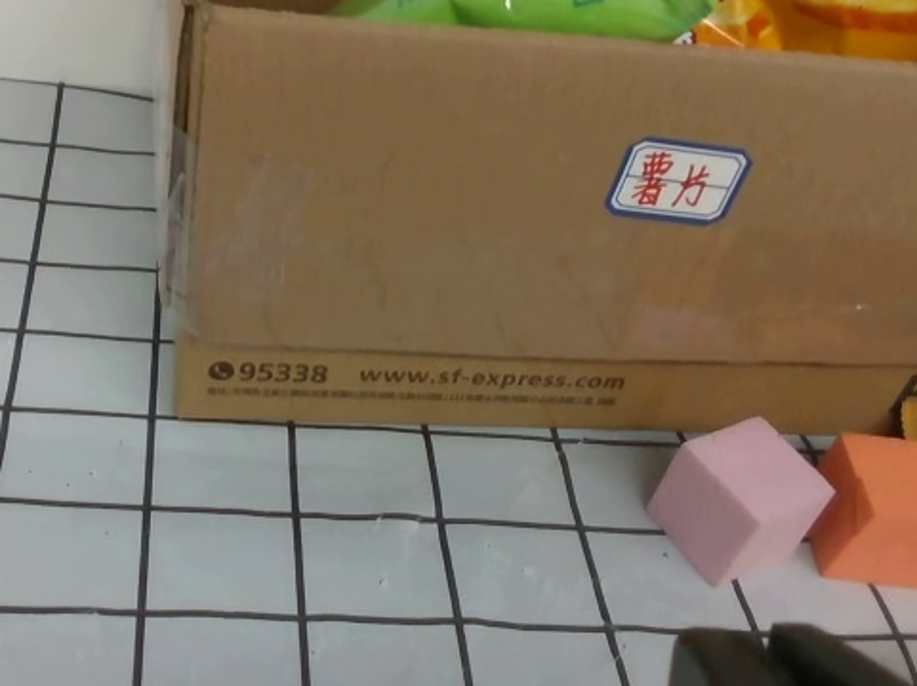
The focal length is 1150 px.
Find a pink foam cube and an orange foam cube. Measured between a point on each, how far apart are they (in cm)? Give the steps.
Pink foam cube: pixel (740, 496), depth ≈ 36.4 cm
Orange foam cube: pixel (868, 538), depth ≈ 37.8 cm
Offset across the image ≈ 4.8 cm
Depth offset = 37.8 - 36.4 = 1.4 cm
Distance = √(offset across the image² + depth offset²) = √(4.8² + 1.4²) = 5.0 cm
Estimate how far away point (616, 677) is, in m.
0.352
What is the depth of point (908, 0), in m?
0.376
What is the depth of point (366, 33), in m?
0.296
